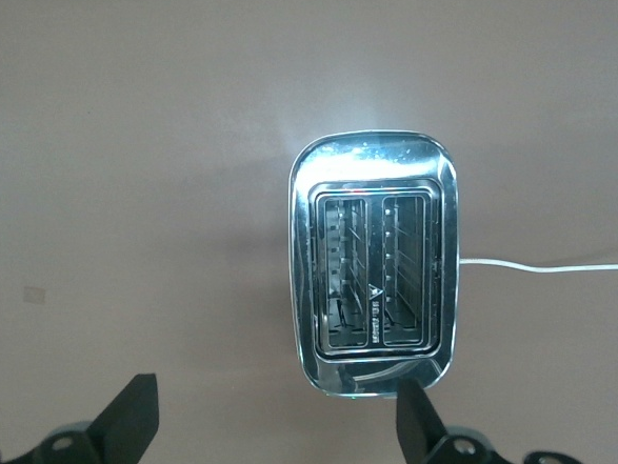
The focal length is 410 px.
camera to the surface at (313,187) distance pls The camera is 362 mm from the surface at (313,187).
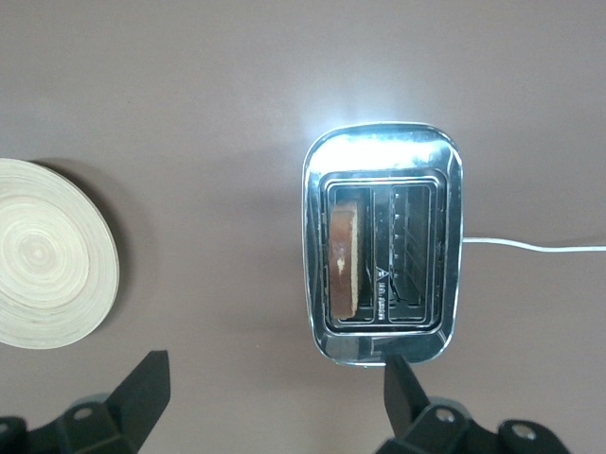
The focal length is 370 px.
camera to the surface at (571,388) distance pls The camera is 571 mm from the surface at (571,388).
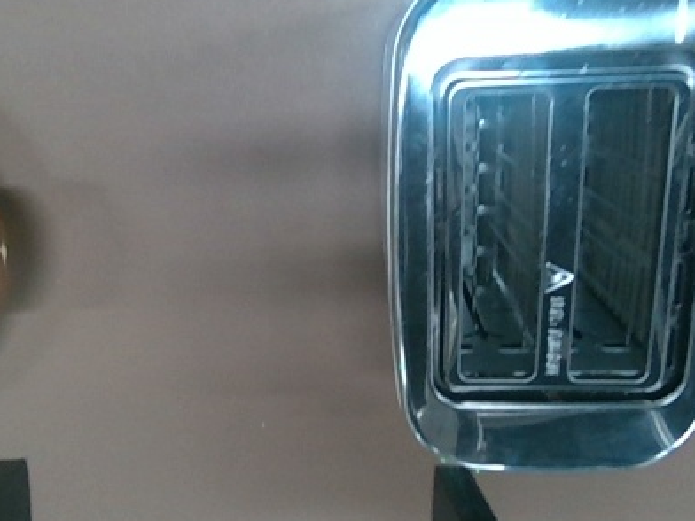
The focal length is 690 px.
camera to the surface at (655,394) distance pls The camera is 350 mm from the surface at (655,394).
